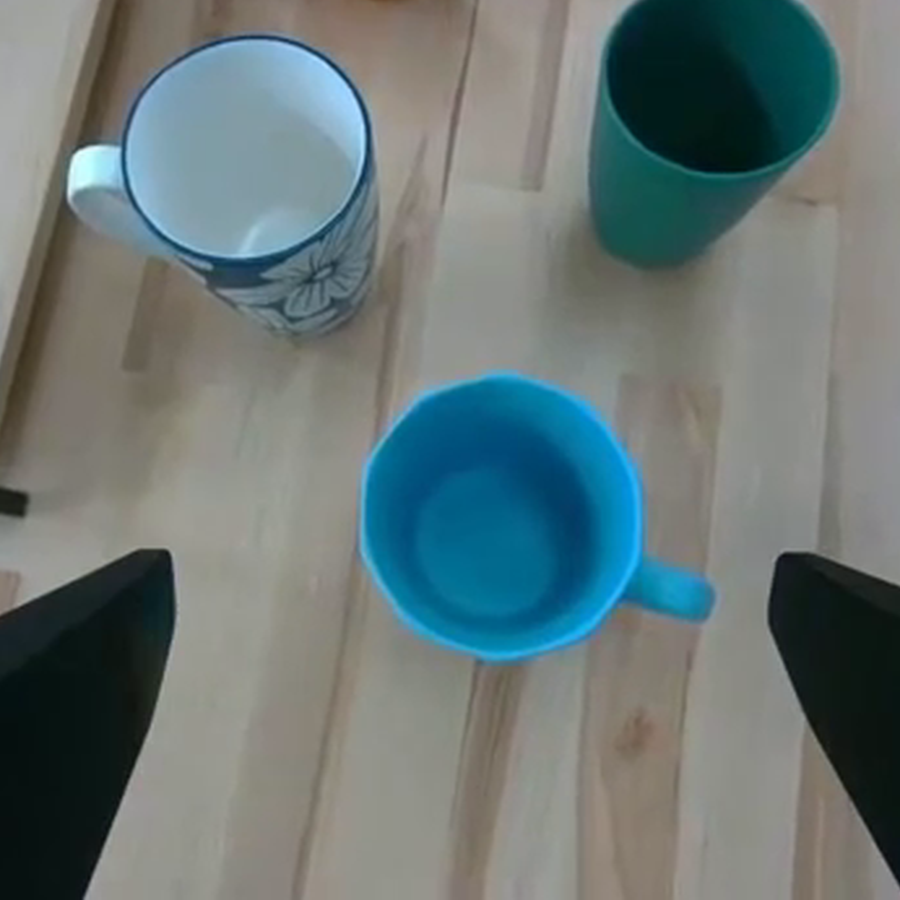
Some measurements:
- Estimate the straight-line distance from the gripper tips to the teal cup located at (719, 63). Spell it out.
- eleven inches
- Distance from the jaw tips to the blue mug located at (500, 539) along the approach axis? Spell it out.
- eight inches
- Euclidean distance, fingertips → the white mug located at (227, 188)? Spell it out.
- nine inches
